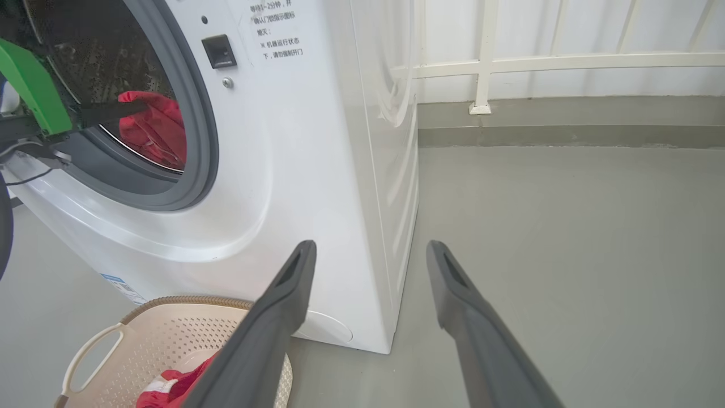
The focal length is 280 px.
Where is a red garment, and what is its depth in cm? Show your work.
Position in the image: (152, 129)
Opposite edges: (150, 92), (153, 160)
Size in pixels = √((153 − 150)² + (160 − 92)²) = 68 px
Actual size ≈ 9.1 cm
Depth = focal length × actual size / size in pixels = 280 × 9.1 / 68 = 37.5 cm
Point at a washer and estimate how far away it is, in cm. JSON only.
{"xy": [298, 173], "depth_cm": 22.9}
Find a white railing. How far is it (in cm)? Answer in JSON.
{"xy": [482, 67], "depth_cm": 81.8}
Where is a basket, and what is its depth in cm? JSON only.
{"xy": [174, 330], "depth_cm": 46.0}
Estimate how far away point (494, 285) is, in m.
0.51
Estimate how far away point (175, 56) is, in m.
0.20
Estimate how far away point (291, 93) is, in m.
0.19
